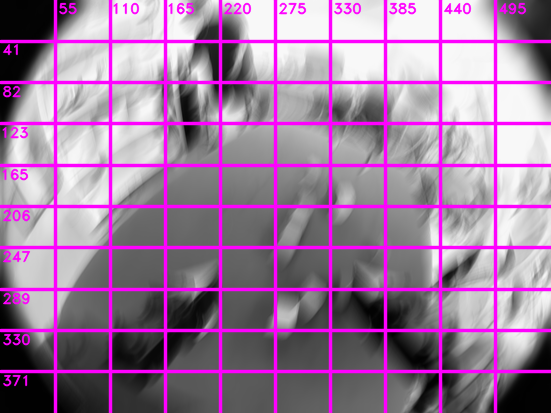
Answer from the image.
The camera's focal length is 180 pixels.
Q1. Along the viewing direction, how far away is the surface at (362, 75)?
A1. about 83.5 in

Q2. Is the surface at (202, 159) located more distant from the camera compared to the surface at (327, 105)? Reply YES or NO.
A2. NO

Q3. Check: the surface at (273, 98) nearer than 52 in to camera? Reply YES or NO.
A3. NO

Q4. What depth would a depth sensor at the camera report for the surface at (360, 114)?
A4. about 14.7 in

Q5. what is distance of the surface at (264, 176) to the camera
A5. about 17.1 in

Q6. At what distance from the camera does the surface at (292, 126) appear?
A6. about 26.1 in

